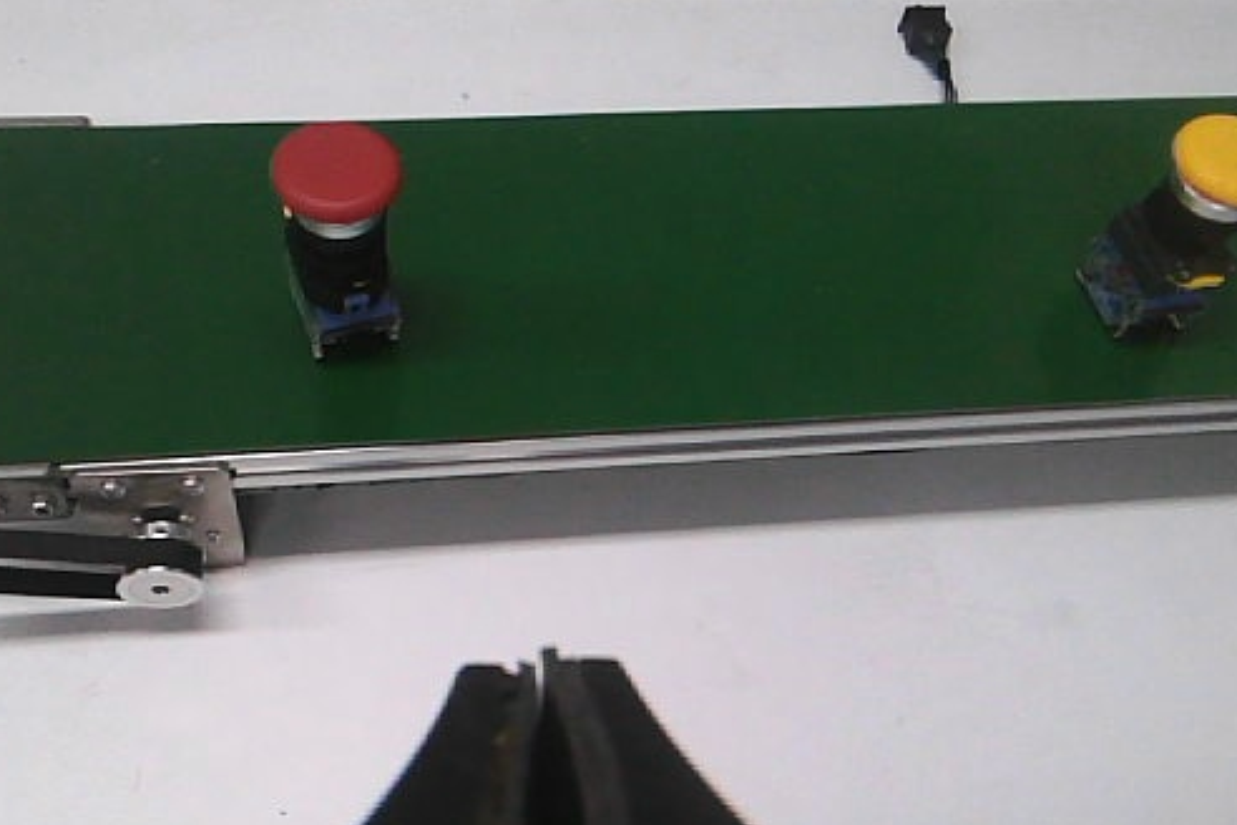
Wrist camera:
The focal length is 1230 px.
Does the red button at (338, 169) measure less than 0.6 in in width?
Answer: no
In the wrist camera image, does the yellow button at (1230, 157) need to be moved right or left to be at the red button at (338, 169)?
Answer: left
